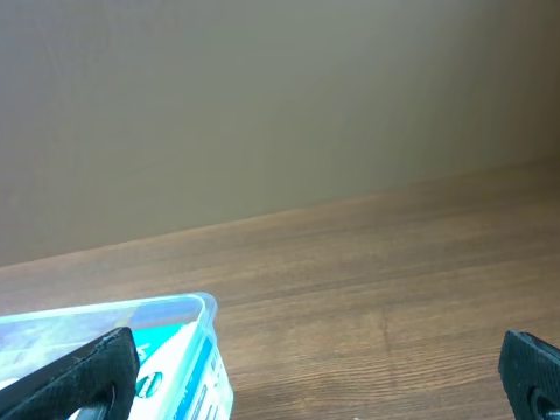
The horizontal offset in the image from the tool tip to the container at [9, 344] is 24.5 centimetres to the left.
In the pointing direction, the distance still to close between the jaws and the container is 14.4 centimetres.
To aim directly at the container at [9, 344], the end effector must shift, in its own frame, down.
